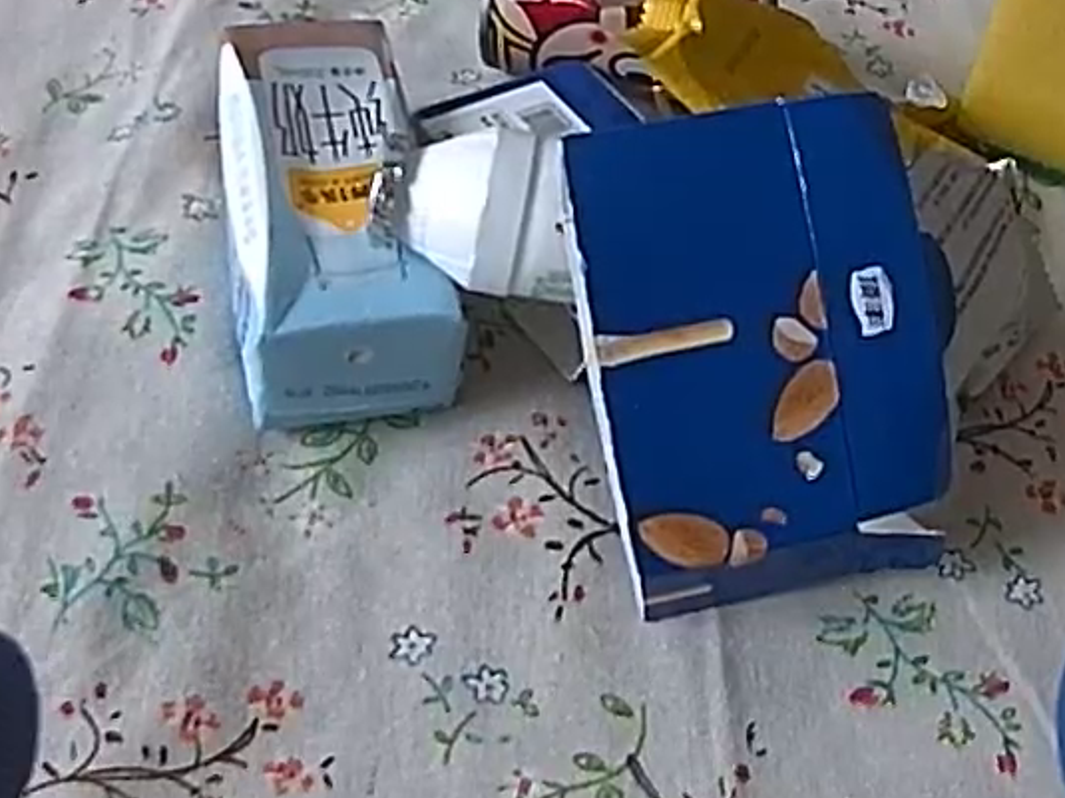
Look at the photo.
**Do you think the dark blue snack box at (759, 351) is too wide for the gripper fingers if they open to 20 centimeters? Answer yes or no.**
No

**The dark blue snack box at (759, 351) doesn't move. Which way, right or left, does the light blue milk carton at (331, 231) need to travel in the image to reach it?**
right

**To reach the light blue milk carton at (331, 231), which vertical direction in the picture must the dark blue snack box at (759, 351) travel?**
up

